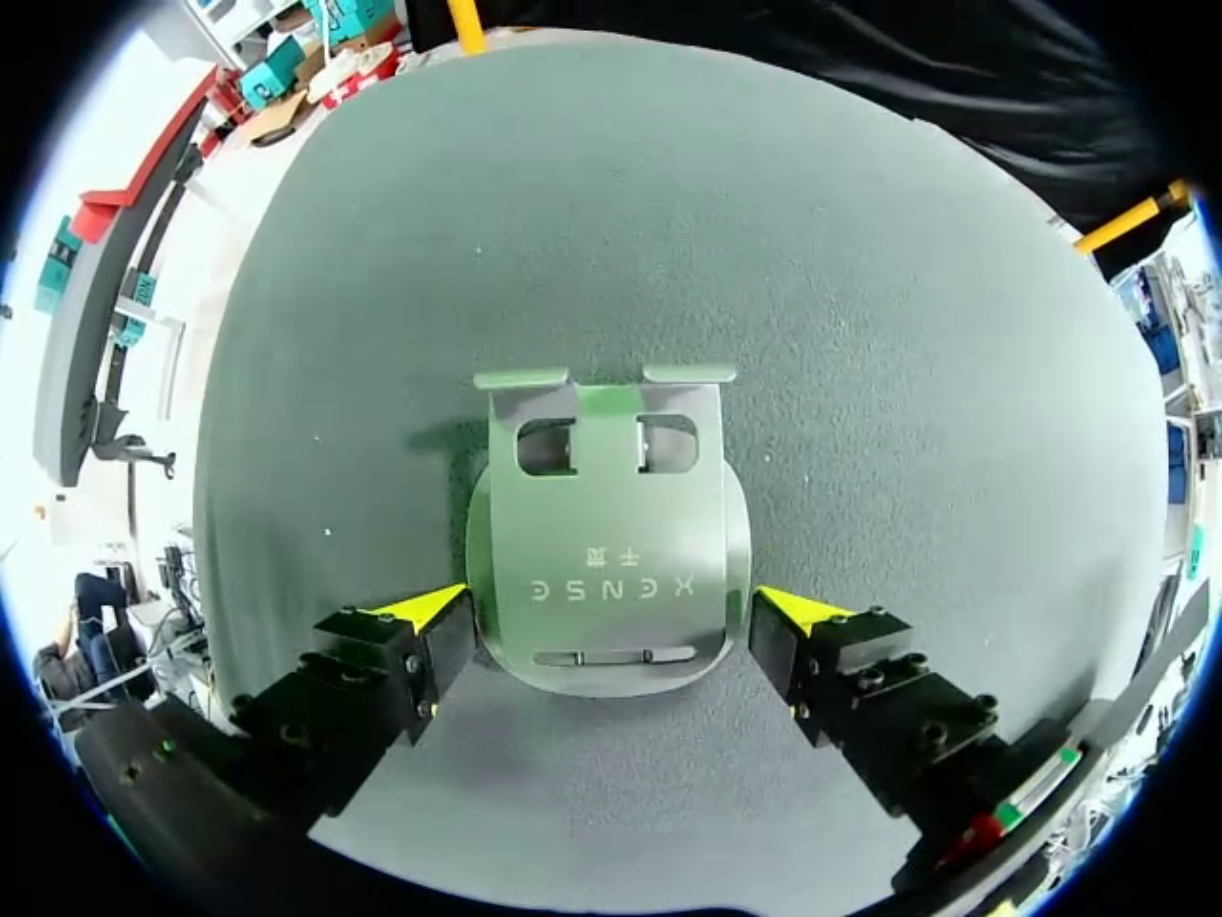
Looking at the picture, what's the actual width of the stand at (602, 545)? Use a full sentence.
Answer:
From the image, the width of the stand at (602, 545) is estimated at 0.08 m.
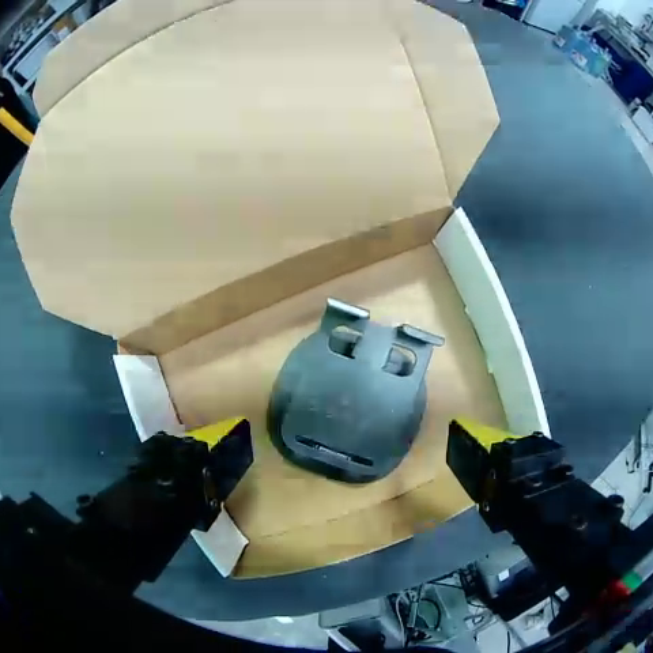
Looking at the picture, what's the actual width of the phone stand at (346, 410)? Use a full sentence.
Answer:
From the image, the width of the phone stand at (346, 410) is estimated at 0.08 m.
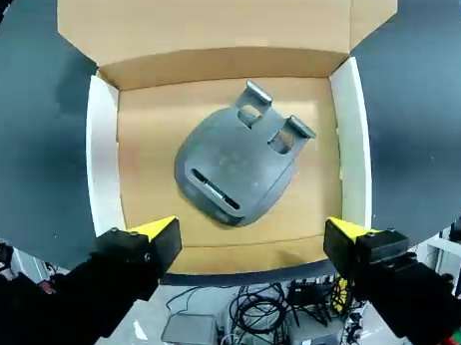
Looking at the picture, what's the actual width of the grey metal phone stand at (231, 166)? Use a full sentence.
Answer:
From the image, the width of the grey metal phone stand at (231, 166) is estimated at 0.08 m.
